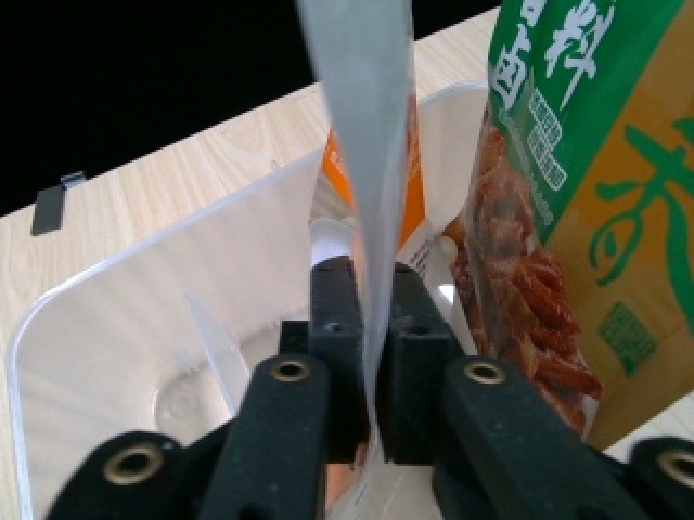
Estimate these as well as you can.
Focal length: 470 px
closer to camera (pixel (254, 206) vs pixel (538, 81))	pixel (538, 81)
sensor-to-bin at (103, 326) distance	20.5cm
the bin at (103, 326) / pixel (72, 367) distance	2.2cm
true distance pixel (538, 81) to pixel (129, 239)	26.8cm
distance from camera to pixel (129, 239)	31.3cm
